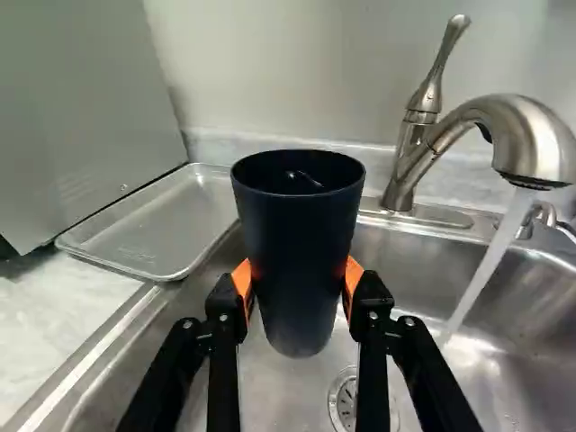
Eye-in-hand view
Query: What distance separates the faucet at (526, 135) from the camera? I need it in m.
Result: 0.142 m.
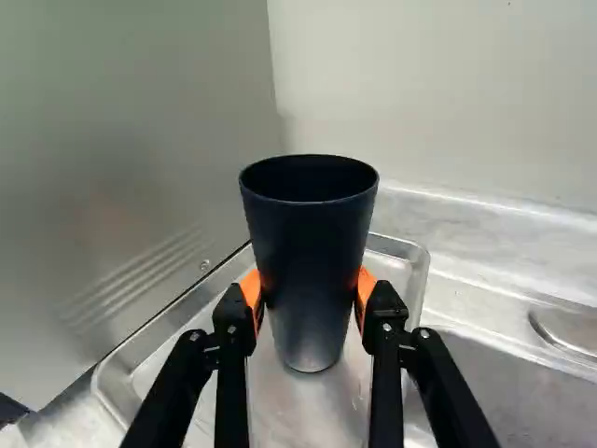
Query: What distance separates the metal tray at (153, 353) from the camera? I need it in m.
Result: 0.222 m.
